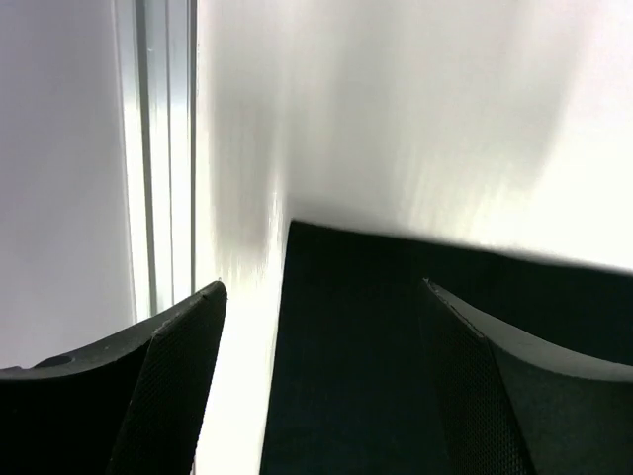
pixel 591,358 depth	3 in
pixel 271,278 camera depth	7 in
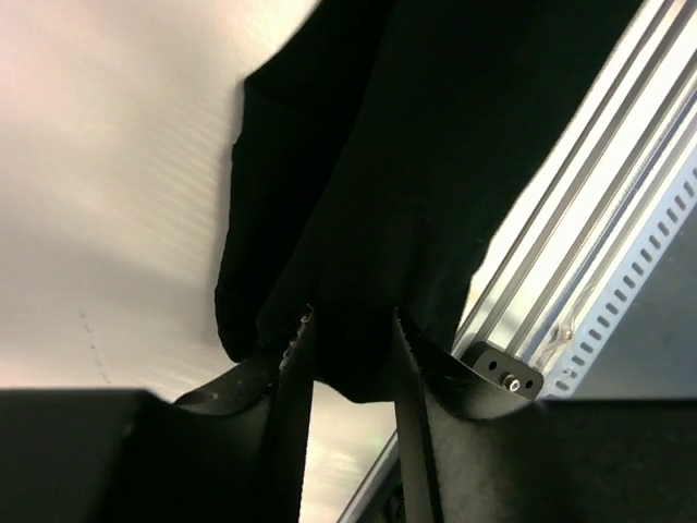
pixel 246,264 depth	7 in
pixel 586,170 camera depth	10 in
